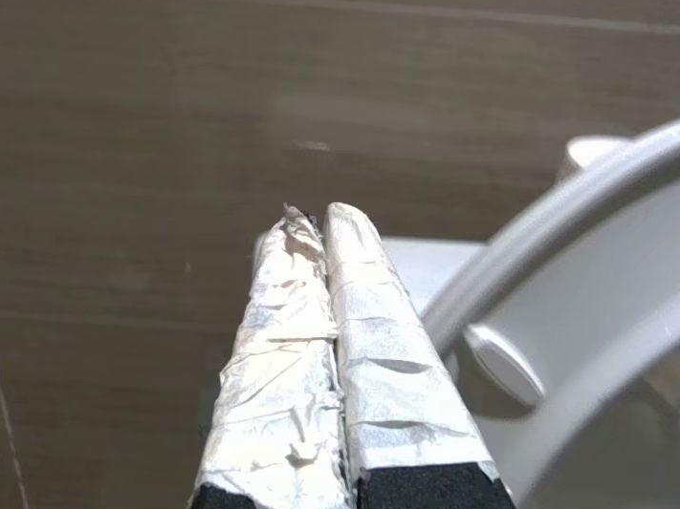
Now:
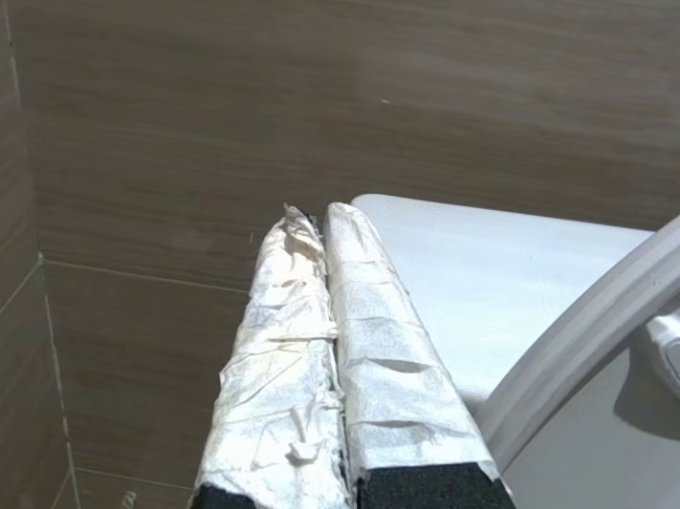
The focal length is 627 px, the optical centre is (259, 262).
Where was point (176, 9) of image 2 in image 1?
[91, 78]
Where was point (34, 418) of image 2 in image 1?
out of view
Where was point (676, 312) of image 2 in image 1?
[484, 320]
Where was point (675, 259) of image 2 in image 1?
[479, 280]
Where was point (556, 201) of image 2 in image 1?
[442, 222]
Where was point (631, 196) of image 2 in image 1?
[504, 214]
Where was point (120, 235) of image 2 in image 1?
[56, 282]
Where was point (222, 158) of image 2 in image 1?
[145, 205]
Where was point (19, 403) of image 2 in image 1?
out of view
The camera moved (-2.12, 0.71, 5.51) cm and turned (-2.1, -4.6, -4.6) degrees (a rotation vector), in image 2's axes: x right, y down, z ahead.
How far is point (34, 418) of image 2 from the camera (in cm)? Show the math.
In image 1: out of view, so can't triangulate
Depth ≈ 64.1 cm
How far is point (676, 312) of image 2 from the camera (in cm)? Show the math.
In image 1: (484, 320)
Lens distortion: small
With the camera's turn undone = (484, 320) rotated by (2.1, 4.6, 4.6) degrees = (537, 319)
Parallax in x = 537 − 676 = -139 px
Pixels from centre = 537 − 259 = 278 px
Depth = (focal length × move right − pixels from centre × move ahead) / parallax = (627 × (-2.12) − 278 × 5.51) / (-139) = (-1329.24 − 1531.78) / (-139) = -2861.02 / (-139) = 20.6 cm
